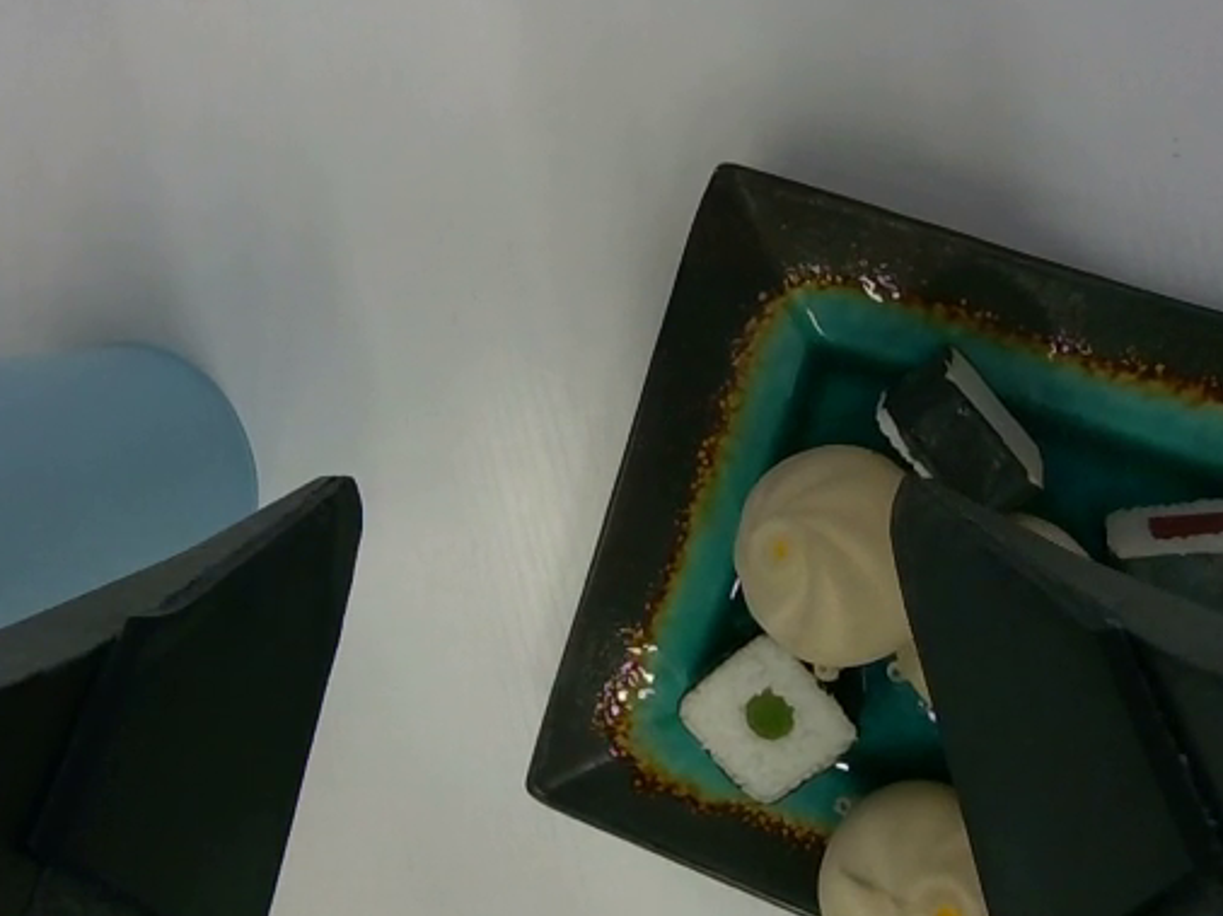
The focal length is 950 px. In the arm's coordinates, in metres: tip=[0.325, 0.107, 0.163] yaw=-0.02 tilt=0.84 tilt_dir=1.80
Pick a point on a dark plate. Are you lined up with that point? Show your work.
Dark plate: pixel (808, 293)
Where the gripper would land if lowered vertically: (753, 414)
Gap right in the image ≈ 0.016 m
Gap up in the image ≈ 0.035 m
Image right, in the arm's axes = (cos(yaw), sin(yaw)) = (cos(-0.02), sin(-0.02)) = (1.000, -0.020)
Image up, in the arm's axes = (-sin(yaw), cos(yaw)) = (0.020, 1.000)
Move = gap right × image right + gap up × image up = 0.016 × (1.000, -0.020) + 0.035 × (0.020, 1.000) = (0.017, 0.035) m
New position = tip + move = (0.325, 0.107) + (0.017, 0.035) = (0.342, 0.142) m
Distance to move = √(0.017² + 0.035²) = 0.039 m
Lined up (within 0.02 m)? 0.039 ≥ 0.02, so no
